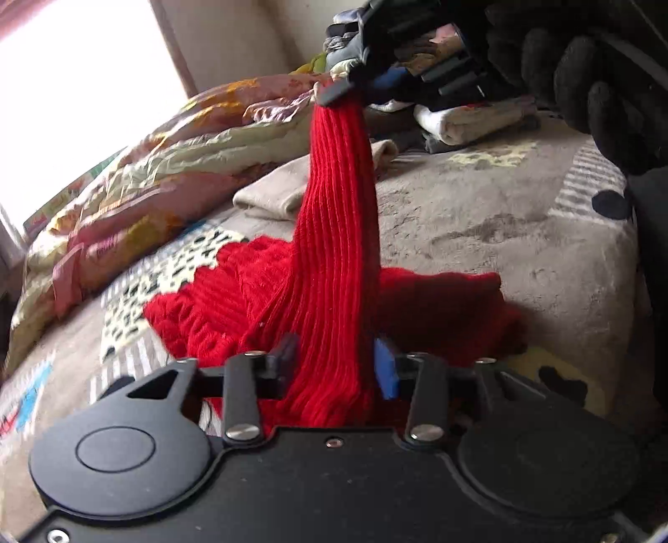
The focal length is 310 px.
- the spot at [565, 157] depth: 34.4 centimeters.
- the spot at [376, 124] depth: 58.6 centimeters.
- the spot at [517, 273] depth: 22.1 centimeters.
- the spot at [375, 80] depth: 14.9 centimeters.
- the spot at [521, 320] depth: 18.3 centimeters.
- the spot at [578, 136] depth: 39.4 centimeters.
